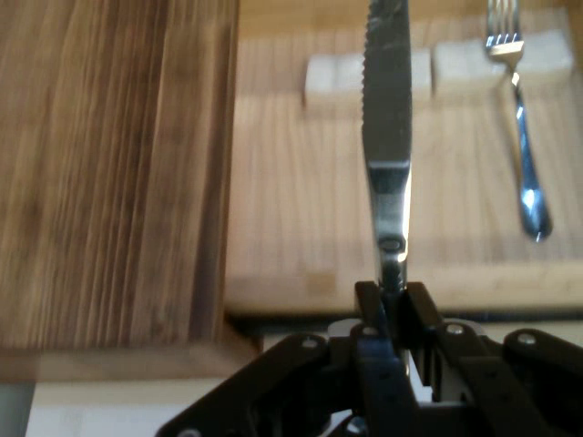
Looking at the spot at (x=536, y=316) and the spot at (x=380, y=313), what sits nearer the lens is the spot at (x=380, y=313).
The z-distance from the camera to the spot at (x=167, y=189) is 13.6 inches.
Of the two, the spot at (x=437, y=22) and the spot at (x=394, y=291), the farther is the spot at (x=437, y=22).
